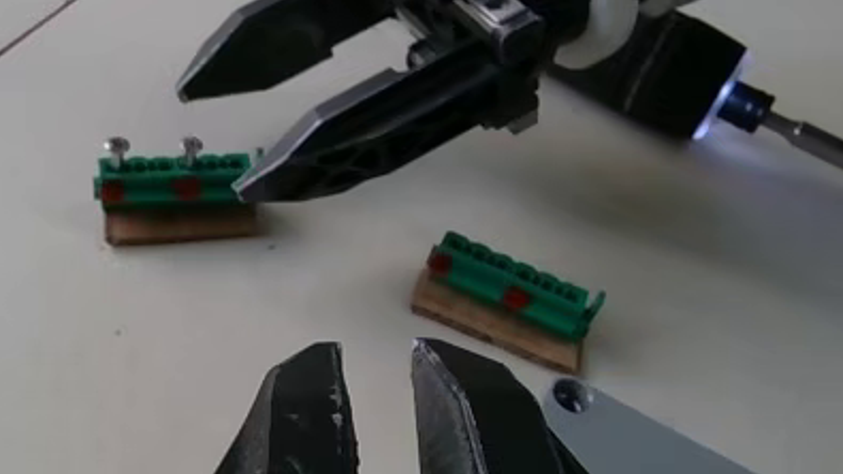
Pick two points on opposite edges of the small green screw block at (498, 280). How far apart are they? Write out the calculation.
True span ~ 4.8 cm
Opposite edges: (432, 254), (592, 319)
Span in the image = sqrt((592 - 432)**2 + (319 - 254)**2) = 173 px
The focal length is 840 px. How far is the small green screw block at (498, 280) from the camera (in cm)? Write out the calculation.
Distance = focal length * true span / span in the image = 840 * 4.8 / 173 = 23.3 cm
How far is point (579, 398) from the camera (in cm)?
16.4
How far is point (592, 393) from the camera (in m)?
0.163
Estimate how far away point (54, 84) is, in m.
0.282
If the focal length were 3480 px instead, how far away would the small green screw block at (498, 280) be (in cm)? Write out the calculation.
Distance = focal length * true span / span in the image = 3480 * 4.8 / 173 = 96.6 cm
